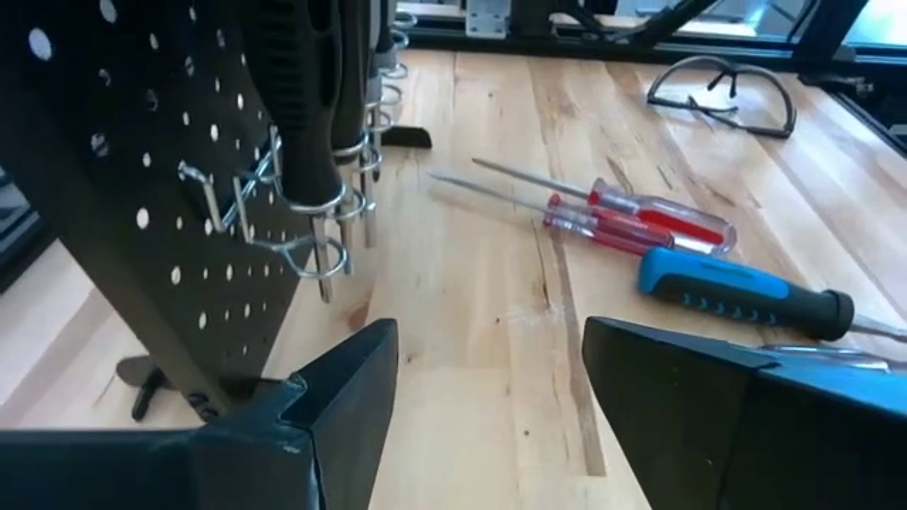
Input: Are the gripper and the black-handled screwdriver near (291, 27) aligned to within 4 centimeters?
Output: no
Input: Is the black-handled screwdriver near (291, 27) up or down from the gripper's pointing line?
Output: Go up.
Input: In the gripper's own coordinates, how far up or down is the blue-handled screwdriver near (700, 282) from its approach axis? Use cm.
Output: Go 5.5 centimeters down.
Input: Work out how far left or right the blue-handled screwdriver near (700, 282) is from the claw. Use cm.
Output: Probably 14.0 centimeters right.
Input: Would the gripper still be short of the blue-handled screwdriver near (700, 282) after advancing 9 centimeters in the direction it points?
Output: yes
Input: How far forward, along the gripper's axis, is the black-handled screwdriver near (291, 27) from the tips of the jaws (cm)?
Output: About 3.9 centimeters.
